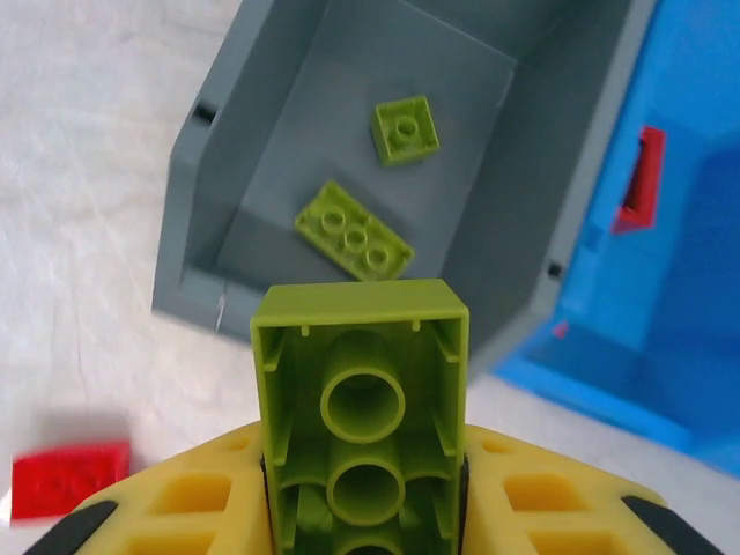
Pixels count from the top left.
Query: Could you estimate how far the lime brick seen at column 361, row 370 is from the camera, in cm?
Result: ~7.1 centimetres
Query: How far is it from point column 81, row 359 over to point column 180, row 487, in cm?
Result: ~22.0 centimetres
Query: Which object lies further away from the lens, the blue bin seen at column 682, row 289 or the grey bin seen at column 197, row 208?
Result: the blue bin
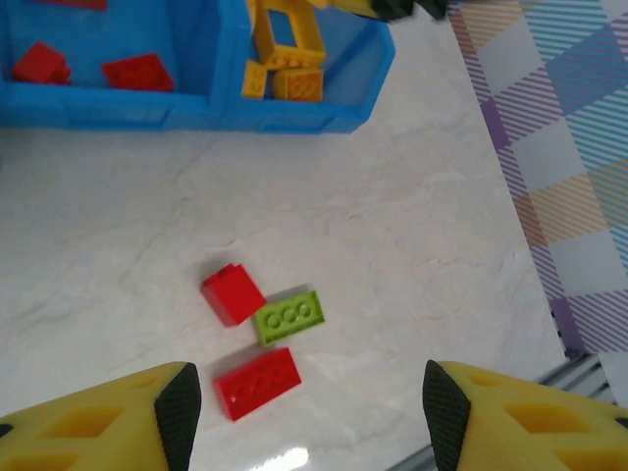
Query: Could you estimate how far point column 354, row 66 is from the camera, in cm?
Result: ~37.6 centimetres
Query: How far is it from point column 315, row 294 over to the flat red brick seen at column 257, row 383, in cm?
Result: ~9.3 centimetres
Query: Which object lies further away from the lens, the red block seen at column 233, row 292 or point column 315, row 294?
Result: point column 315, row 294
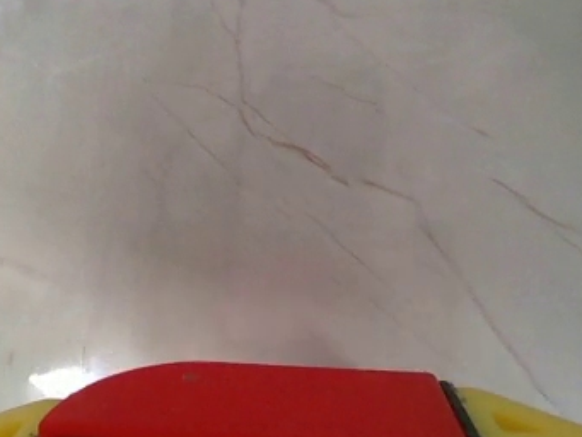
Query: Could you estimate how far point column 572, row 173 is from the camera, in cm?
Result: ~12.6 centimetres
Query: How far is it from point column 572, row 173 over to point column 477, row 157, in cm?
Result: ~1.8 centimetres
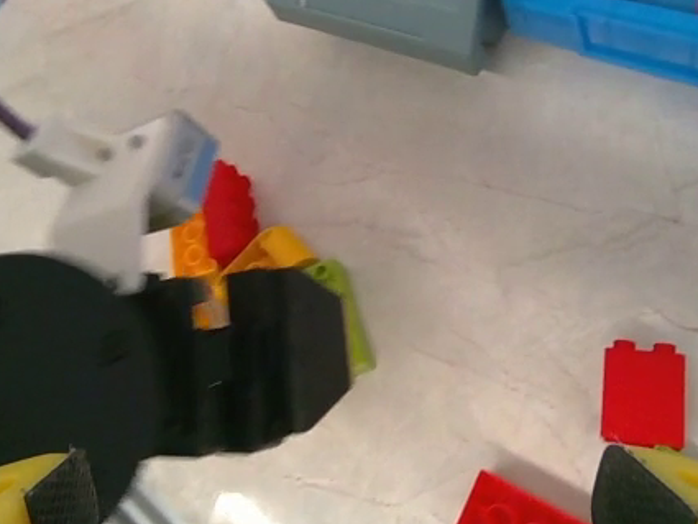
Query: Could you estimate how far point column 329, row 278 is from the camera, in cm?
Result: ~36.4 centimetres
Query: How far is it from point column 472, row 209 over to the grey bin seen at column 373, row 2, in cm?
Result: ~13.0 centimetres
